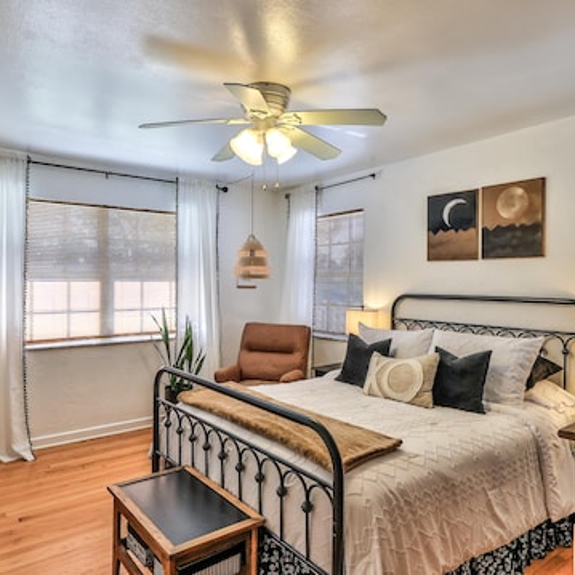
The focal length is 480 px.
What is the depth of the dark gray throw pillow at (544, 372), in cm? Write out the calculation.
Endpoints: (525, 387), (562, 367)
Physical size ≈ 27.0 cm
Size in pixels = sqrt((562 - 525)^2 + (387 - 367)^2) = 42 px
Depth = focal length * physical size / size in pixels = 480 * 27.0 / 42 = 308.6 cm
